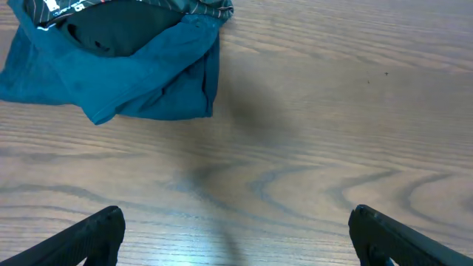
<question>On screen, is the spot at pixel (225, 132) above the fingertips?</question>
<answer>yes</answer>
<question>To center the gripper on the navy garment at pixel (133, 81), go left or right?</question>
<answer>left</answer>
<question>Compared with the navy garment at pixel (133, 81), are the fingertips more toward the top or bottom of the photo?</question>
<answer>bottom</answer>
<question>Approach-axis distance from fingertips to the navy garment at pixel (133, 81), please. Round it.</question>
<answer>0.20 metres</answer>
